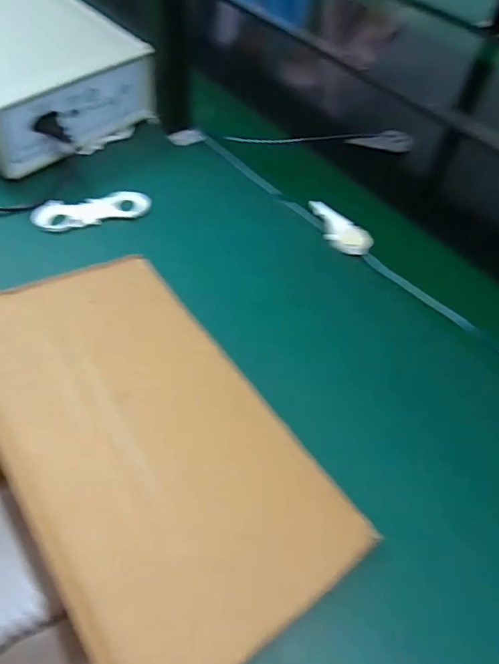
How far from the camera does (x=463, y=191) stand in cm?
147.9

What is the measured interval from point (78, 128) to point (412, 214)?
1.25m

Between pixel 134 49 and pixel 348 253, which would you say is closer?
pixel 348 253

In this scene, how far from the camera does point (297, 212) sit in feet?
2.00

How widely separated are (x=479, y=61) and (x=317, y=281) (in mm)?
982

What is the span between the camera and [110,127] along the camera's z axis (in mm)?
679

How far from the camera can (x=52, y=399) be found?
1.311 feet

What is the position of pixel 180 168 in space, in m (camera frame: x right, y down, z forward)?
(-0.099, -0.234, 0.673)

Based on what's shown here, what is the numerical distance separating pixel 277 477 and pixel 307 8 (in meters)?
2.34

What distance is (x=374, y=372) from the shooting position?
1.773ft

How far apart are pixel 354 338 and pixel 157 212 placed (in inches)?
11.52

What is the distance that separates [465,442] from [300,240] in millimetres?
300

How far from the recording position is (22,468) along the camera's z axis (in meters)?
0.36

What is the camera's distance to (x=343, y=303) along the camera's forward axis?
56.6 centimetres

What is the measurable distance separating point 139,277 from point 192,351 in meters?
0.11

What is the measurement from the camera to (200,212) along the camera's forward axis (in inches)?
24.07

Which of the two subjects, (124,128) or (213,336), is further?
(124,128)

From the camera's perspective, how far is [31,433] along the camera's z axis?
1.245ft

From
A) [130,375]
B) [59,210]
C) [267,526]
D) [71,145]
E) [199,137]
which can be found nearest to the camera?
[267,526]

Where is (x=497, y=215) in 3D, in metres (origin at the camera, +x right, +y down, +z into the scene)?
(0.796, -0.374, 1.511)

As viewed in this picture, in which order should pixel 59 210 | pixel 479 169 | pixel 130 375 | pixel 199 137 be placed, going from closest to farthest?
1. pixel 130 375
2. pixel 59 210
3. pixel 199 137
4. pixel 479 169

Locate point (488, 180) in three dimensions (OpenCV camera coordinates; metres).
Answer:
(0.722, -0.457, 1.424)
